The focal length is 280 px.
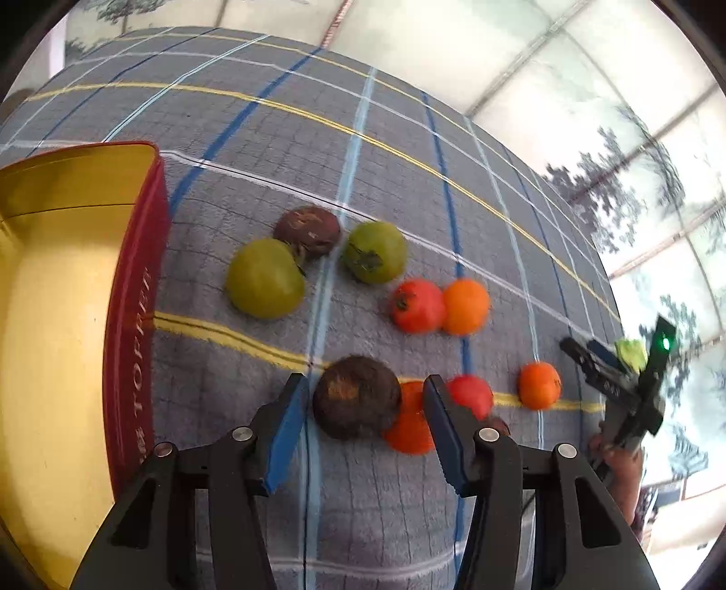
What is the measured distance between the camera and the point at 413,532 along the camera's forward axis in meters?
0.117

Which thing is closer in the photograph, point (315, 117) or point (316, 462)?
point (316, 462)

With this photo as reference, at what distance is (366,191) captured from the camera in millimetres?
202

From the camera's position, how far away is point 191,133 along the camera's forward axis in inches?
5.93

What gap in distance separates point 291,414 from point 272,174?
0.155 m

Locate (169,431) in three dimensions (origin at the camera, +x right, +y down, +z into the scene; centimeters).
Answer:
(-8.4, 5.4, 9.1)

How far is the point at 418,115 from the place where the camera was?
323 millimetres

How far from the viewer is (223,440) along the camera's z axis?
67 millimetres

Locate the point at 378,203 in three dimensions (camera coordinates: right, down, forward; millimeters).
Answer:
(11, -79, 202)

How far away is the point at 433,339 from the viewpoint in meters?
0.174

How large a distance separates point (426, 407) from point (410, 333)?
0.069 metres

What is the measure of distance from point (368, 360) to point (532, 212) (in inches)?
16.24

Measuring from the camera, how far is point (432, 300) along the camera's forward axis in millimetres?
150

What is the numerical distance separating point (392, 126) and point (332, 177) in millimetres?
147

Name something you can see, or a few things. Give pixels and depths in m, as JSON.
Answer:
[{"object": "red tomato", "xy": [470, 395], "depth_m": 0.141}, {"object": "orange-red fruit", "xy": [409, 425], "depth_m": 0.114}, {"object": "orange", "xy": [466, 307], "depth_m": 0.162}, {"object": "dark brown fruit", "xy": [356, 397], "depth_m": 0.106}]

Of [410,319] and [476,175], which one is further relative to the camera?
[476,175]

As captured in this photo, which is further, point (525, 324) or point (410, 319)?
point (525, 324)

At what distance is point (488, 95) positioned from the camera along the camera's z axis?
0.599 meters
